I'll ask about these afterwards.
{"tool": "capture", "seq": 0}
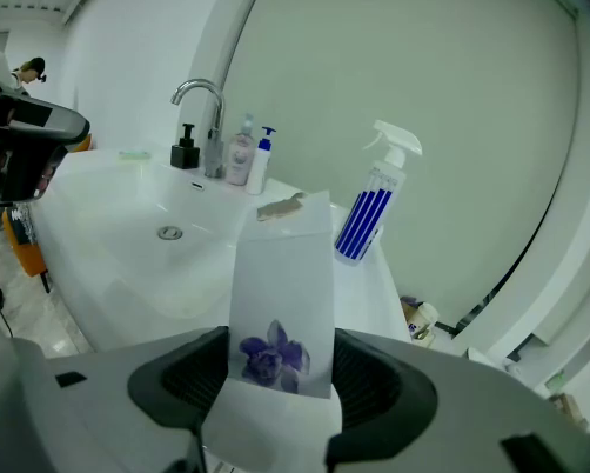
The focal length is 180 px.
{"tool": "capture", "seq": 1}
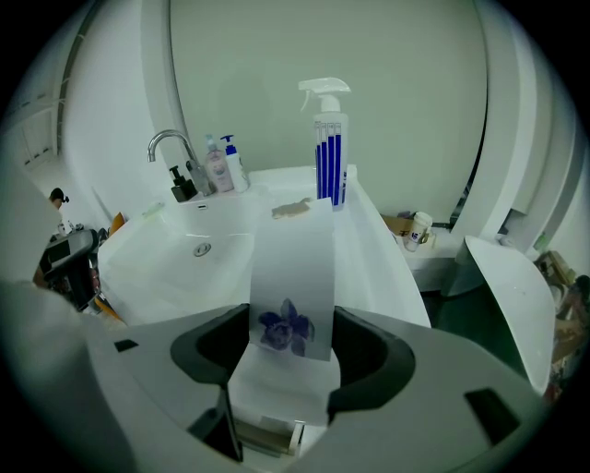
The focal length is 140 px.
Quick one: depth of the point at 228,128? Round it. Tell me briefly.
Close to 50 cm.
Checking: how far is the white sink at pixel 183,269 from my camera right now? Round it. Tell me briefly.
Estimated at 39 cm.
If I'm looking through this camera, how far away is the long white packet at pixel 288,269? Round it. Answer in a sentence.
It's about 10 cm away.
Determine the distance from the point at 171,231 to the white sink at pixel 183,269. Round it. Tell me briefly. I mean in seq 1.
Estimated: 26 cm.
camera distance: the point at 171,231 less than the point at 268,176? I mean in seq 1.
No.
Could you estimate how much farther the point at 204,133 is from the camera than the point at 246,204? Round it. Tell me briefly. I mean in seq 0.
Around 24 cm deeper.
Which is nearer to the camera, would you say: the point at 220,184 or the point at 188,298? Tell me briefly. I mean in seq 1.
Should be the point at 188,298.
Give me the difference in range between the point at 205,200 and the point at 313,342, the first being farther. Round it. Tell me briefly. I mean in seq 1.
By about 36 cm.
